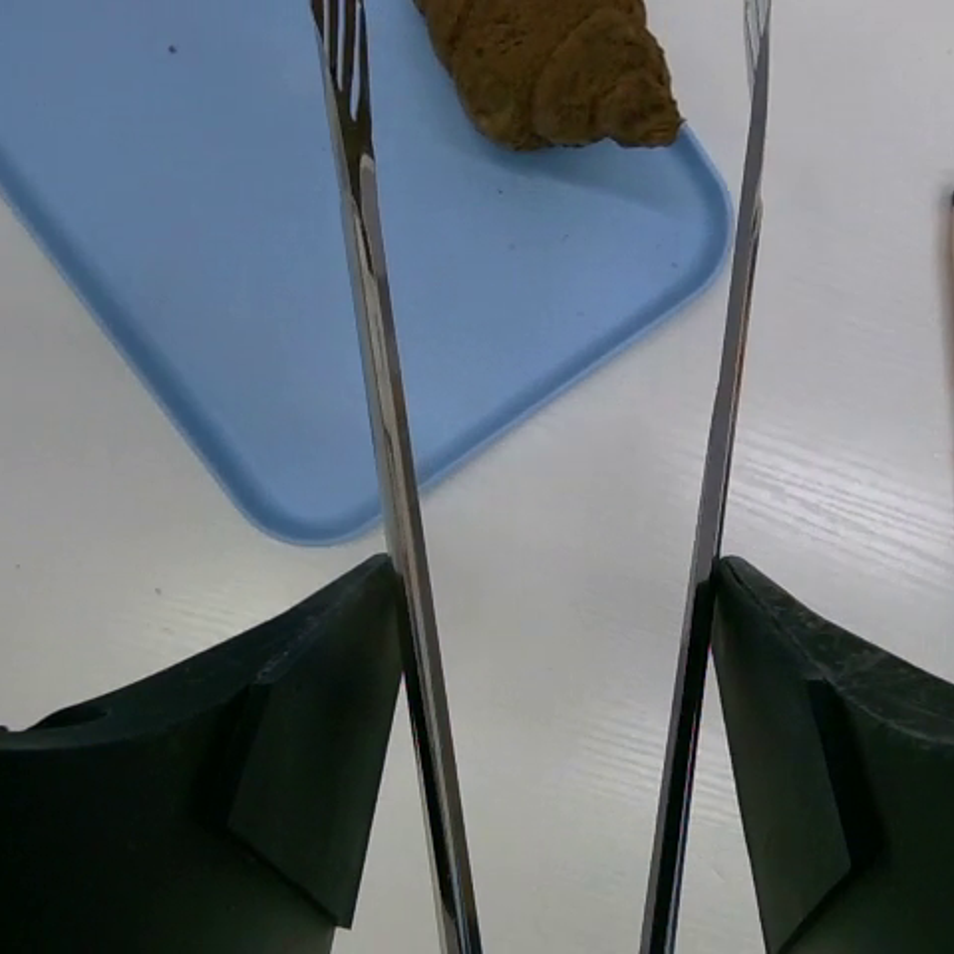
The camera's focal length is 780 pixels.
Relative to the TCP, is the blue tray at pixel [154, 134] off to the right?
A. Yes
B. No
B
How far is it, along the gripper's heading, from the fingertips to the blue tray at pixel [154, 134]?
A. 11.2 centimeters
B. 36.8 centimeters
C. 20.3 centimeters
C
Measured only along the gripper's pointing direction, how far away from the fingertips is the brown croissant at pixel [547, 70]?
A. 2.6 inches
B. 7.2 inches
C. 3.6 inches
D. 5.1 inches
B
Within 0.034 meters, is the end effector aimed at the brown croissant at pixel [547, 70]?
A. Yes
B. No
A
